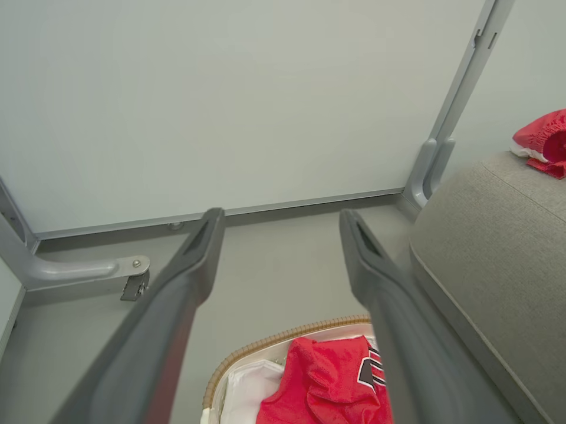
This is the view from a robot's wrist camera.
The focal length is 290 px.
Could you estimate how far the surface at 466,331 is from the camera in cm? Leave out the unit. 51.1
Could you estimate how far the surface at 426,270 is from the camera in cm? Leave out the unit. 57.9
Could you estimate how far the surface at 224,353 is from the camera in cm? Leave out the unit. 52.5
